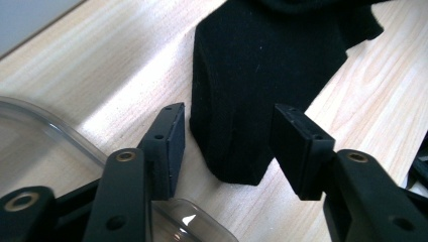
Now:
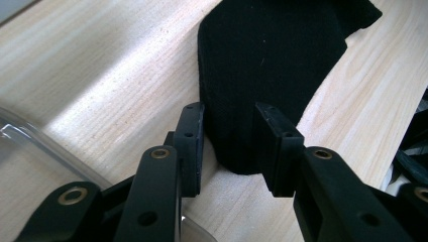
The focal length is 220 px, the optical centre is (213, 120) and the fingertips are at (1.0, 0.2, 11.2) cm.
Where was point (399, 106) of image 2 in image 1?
[417, 111]
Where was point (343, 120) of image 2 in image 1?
[361, 125]
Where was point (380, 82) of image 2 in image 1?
[397, 87]
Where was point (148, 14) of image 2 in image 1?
[173, 20]
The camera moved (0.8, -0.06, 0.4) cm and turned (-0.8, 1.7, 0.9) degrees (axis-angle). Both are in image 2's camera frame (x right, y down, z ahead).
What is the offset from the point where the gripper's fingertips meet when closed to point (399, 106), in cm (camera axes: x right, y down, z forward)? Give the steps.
Same point in image 1: (417, 111)
Lens distortion: small
Without the rotation = (417, 111) rotated by (0.8, -1.7, -0.9) degrees = (405, 105)
Parallax in x = 405 - 399 = 6 px, too small to triangulate
Depth ≈ 16.6 cm
Right of the camera ≈ 14.2 cm
Down from the camera ≈ -1.1 cm
Offset = (right, down, depth) - fingertips = (14.2, -1.1, 16.6) - (1.0, 0.2, 11.2) = (13.2, -1.3, 5.4) cm
Between the fingers? no
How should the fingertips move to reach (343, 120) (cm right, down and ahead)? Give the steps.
Same point in image 1: (361, 125)
Lens distortion: small
Without the rotation = (361, 125) rotated by (0.8, -1.7, -0.9) degrees = (352, 120)
Parallax in x = 352 - 343 = 9 px, too small to triangulate
Depth ≈ 14.7 cm
Right of the camera = (x - centre x) * depth / focal length = (343 - 213) * 14.7 / 220 = 8.7 cm
Down from the camera = (y - centre y) * depth / focal length = (120 - 120) * 14.7 / 220 = 0.0 cm
Offset = (right, down, depth) - fingertips = (8.7, 0.0, 14.7) - (1.0, 0.2, 11.2) = (7.7, -0.2, 3.5) cm
Between the fingers? no
